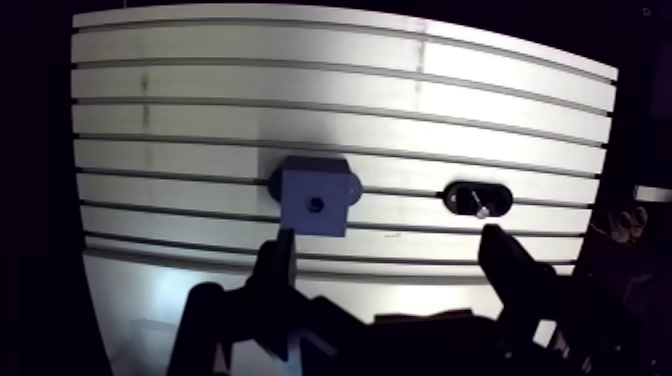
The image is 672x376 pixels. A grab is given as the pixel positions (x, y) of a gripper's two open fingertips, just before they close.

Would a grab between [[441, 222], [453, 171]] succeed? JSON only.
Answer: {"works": false, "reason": "slips"}

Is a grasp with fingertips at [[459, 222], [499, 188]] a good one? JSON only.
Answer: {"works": false, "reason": "slips"}

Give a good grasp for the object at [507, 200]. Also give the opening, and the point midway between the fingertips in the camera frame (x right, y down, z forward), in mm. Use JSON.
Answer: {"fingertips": [[485, 224], [486, 179]], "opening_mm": 64, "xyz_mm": [218, 14, 476]}

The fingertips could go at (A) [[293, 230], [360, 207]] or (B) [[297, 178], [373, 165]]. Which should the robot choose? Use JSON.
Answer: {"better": "A", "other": "finger_hits_object"}

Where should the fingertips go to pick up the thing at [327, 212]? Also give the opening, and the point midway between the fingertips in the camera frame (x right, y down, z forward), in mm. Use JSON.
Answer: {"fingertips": [[276, 192], [353, 197]], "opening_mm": 90, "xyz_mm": [-8, 4, 449]}

